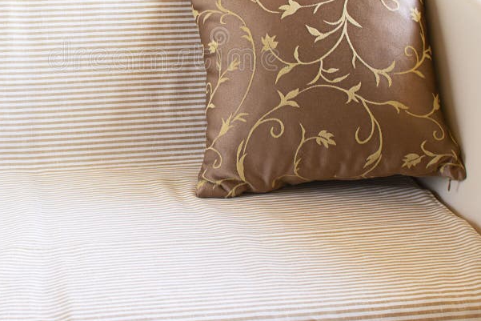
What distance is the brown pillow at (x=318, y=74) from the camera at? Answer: 188 centimetres
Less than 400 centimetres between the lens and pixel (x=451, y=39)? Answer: yes
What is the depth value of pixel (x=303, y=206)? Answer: 188 centimetres
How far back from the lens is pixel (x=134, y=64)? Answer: 208 centimetres
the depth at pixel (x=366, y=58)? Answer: 187 centimetres
